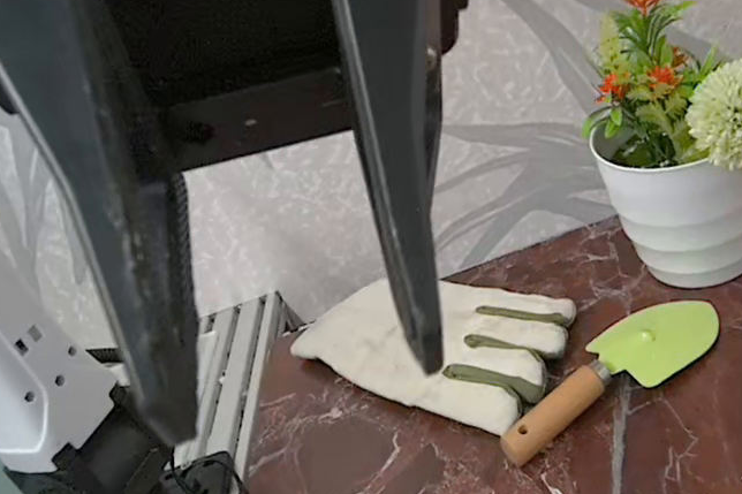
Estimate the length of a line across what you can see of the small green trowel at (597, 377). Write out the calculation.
Real span: about 17.8 cm
Edges: (509, 429), (713, 309)
Apparent span = sqrt((713 - 509)^2 + (429 - 309)^2) = 237 px
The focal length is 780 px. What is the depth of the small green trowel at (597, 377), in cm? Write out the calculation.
Distance from the camera = focal length * real span / apparent span = 780 * 17.8 / 237 = 58.6 cm
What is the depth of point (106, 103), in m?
0.119
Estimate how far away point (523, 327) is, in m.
0.617
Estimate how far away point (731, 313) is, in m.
0.572
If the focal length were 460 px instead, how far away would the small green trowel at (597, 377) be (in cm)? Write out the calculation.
Distance from the camera = focal length * real span / apparent span = 460 * 17.8 / 237 = 34.5 cm
